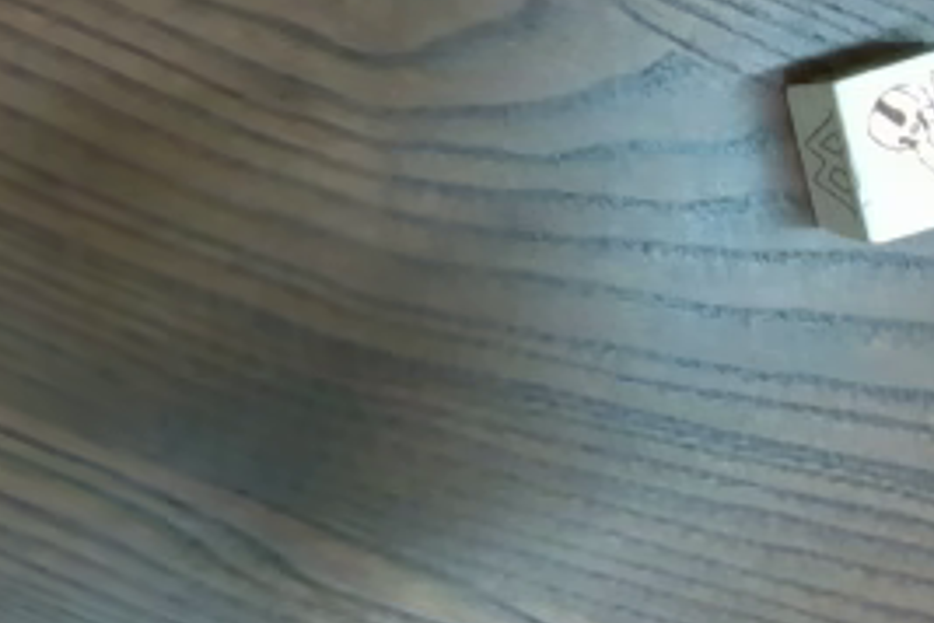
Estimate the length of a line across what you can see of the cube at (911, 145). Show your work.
Real size ≈ 3.0 cm
Opposite edges: (890, 64), (932, 227)
Size in the image = sqrt((932 - 890)^2 + (227 - 64)^2) = 168 px
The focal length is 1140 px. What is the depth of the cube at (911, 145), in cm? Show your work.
Depth = focal length * real size / size in the image = 1140 * 3.0 / 168 = 20.4 cm
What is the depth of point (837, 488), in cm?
24.7
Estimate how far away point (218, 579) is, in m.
0.254
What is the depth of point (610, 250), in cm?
23.9
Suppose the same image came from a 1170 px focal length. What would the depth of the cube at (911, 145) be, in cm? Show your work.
Depth = focal length * real size / size in the image = 1170 * 3.0 / 168 = 20.9 cm
